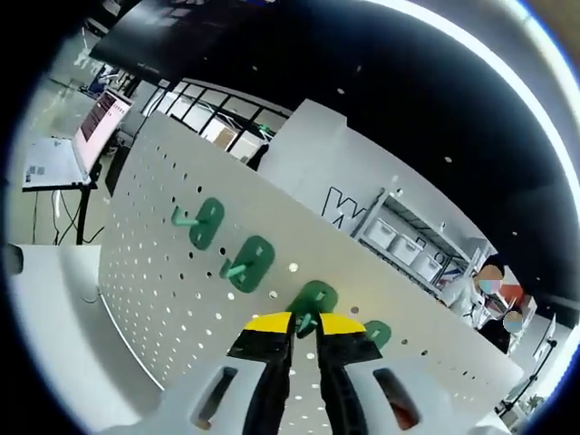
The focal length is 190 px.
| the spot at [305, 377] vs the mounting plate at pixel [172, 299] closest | The spot at [305, 377] |
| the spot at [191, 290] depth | 5.6 in |
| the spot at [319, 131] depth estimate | 101.1 in |
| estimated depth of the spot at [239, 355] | 2.3 in |
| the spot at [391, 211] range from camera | 94.2 in |
